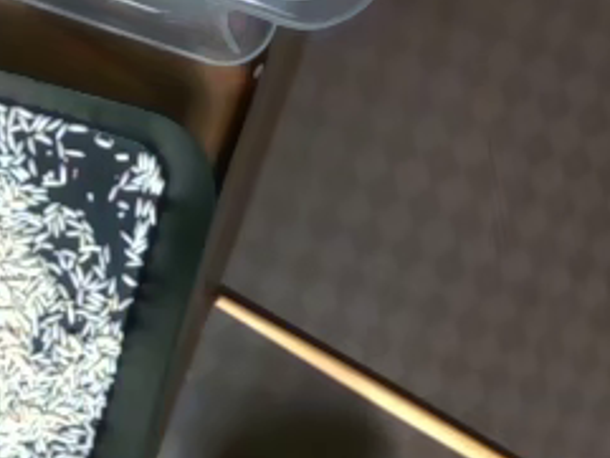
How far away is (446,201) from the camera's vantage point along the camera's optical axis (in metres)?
0.32

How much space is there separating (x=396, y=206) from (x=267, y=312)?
0.06 m

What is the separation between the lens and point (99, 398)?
28.8 centimetres

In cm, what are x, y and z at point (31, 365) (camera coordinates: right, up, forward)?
(-9.6, -4.8, 27.8)

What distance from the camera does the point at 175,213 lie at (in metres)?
0.29

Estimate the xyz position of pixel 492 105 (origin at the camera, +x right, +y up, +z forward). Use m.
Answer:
(0.068, 0.046, 0.322)

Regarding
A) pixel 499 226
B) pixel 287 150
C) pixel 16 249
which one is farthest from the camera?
pixel 499 226

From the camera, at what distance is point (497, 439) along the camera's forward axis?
1.125 ft

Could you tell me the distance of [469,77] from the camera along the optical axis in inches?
12.50

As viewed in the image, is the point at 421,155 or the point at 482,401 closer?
the point at 421,155

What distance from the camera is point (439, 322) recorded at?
1.074ft

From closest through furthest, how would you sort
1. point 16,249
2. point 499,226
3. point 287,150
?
point 16,249 → point 287,150 → point 499,226

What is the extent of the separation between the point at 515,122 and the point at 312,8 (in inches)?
6.19

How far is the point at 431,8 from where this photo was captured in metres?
0.31

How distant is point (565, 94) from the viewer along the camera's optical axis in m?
0.33

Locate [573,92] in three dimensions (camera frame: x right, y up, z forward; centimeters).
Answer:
(10.0, 5.2, 33.2)

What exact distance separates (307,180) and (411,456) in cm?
11.7

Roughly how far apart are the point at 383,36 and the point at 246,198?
0.08 meters

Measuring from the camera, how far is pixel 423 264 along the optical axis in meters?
0.32

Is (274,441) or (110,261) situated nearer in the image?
(110,261)

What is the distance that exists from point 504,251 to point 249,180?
0.347ft

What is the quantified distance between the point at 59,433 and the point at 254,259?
94mm

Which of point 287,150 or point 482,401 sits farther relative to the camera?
point 482,401
